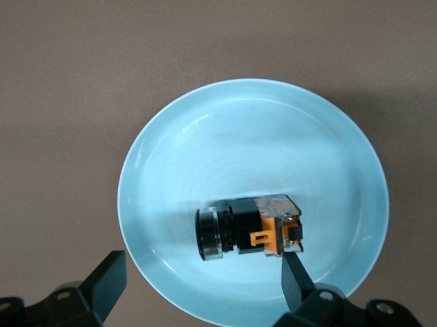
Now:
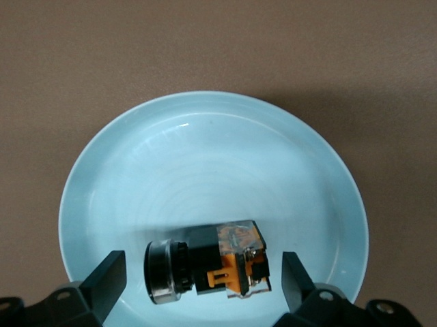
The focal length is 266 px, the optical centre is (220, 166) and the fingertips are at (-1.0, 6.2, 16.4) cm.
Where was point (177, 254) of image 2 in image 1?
[223, 219]
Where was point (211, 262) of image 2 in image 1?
[254, 225]
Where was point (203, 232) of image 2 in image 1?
[243, 202]
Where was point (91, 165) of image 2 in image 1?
[146, 142]
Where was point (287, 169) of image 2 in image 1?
[319, 151]
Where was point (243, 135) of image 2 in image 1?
[281, 119]
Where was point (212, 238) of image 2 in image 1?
[252, 206]
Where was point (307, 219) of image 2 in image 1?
[334, 196]
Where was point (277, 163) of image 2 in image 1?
[311, 146]
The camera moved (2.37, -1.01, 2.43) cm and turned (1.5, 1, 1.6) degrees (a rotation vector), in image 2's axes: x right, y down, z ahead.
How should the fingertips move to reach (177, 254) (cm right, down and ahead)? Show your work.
In image 1: (223, 219)
Lens distortion: small
Corrected for the turn = (223, 219) rotated by (-1.5, -1, -1.6) degrees = (220, 226)
Disparity in x = 220 - 177 = 43 px
Pixels from centre = 220 - 220 = 0 px
Depth = (focal length * move right - pixels from centre * move ahead) / disparity = (266 * 2.37 - 0 * 2.43) / 43 = (630.42 - 0) / 43 = 630.42 / 43 = 14.7 cm
Right of the camera = (x - centre x) * depth / focal length = (177 - 220) * 14.7 / 266 = -2.4 cm
Down from the camera = (y - centre y) * depth / focal length = (254 - 166) * 14.7 / 266 = 4.9 cm
Offset = (right, down, depth) - fingertips = (-2.4, 4.9, 14.7) - (-1.0, 6.2, 16.4) = (-1.4, -1.3, -1.7) cm
Between the fingers? maybe
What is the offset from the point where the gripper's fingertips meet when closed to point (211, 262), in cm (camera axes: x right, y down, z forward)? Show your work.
In image 1: (254, 225)
Lens distortion: small
Corrected for the turn = (254, 225) rotated by (-1.5, -1, -1.6) degrees = (251, 231)
Disparity in x = 251 - 211 = 40 px
Pixels from centre = 251 - 220 = 31 px
Depth = (focal length * move right - pixels from centre * move ahead) / disparity = (266 * 2.37 - 31 * 2.43) / 40 = (630.42 - 75.33) / 40 = 555.09 / 40 = 13.9 cm
Right of the camera = (x - centre x) * depth / focal length = (211 - 220) * 13.9 / 266 = -0.5 cm
Down from the camera = (y - centre y) * depth / focal length = (262 - 166) * 13.9 / 266 = 5.0 cm
Offset = (right, down, depth) - fingertips = (-0.5, 5.0, 13.9) - (-1.0, 6.2, 16.4) = (0.5, -1.2, -2.5) cm
Between the fingers? maybe
